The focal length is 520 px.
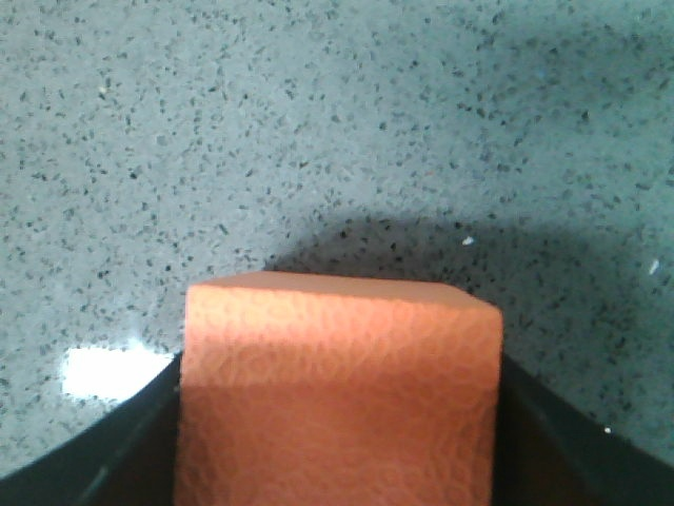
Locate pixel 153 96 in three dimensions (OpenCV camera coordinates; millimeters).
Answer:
(-58, -46, 166)

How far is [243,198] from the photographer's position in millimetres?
164

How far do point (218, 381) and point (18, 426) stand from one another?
114mm

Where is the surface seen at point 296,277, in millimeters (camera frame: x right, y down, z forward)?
(-10, 10, 139)

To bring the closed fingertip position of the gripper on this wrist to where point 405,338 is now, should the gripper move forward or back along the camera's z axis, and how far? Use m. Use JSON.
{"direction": "back", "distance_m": 0.022}

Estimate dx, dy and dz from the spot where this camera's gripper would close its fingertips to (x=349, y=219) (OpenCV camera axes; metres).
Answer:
(0.002, -0.038, 0.044)

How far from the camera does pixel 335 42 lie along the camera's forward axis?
0.162 meters

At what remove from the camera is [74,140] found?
6.62 inches

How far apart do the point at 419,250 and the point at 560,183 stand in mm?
46

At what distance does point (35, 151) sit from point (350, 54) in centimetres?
10.6

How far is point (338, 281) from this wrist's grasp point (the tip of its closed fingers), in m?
0.026

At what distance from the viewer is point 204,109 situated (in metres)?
0.165

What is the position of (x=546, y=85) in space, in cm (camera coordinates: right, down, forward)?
(6.4, -4.7, 15.7)

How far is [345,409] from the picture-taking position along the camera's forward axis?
0.094 meters

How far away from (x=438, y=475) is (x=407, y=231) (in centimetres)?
8.0

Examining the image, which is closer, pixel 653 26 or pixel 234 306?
pixel 234 306

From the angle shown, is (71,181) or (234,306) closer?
(234,306)

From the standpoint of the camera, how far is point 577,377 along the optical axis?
0.508 ft

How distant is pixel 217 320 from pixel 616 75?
13.7cm

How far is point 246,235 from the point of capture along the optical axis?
6.43 inches

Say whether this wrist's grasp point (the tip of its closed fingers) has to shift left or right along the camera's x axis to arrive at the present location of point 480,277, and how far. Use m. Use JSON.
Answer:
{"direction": "right", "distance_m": 0.042}

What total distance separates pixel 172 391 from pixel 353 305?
0.116 ft

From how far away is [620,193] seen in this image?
0.155 m

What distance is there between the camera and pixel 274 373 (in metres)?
0.095
